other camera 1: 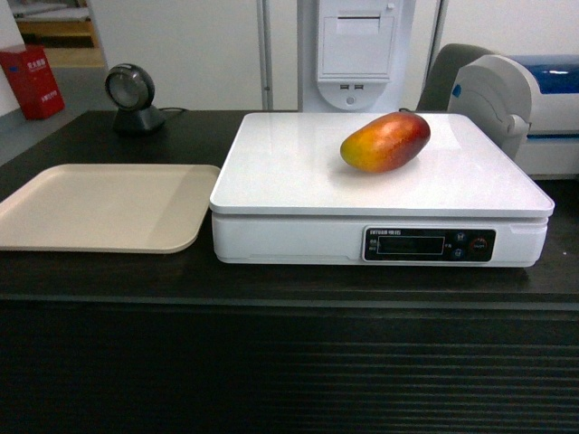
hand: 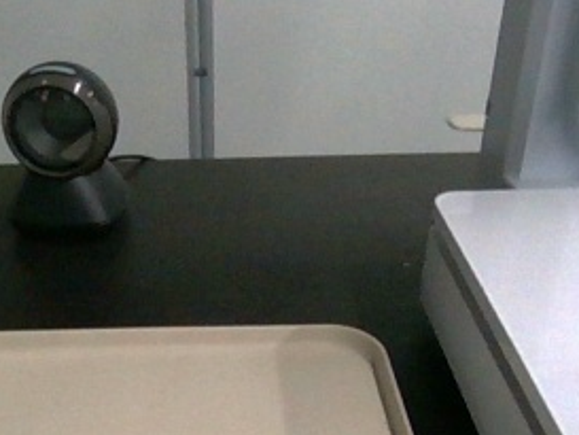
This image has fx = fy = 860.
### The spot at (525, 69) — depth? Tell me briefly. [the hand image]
The depth is 0.639 m.

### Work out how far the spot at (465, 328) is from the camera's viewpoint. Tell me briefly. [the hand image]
0.486 m, roughly.

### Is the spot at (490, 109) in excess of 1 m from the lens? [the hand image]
no

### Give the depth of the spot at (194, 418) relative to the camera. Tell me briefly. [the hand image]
0.489 m.

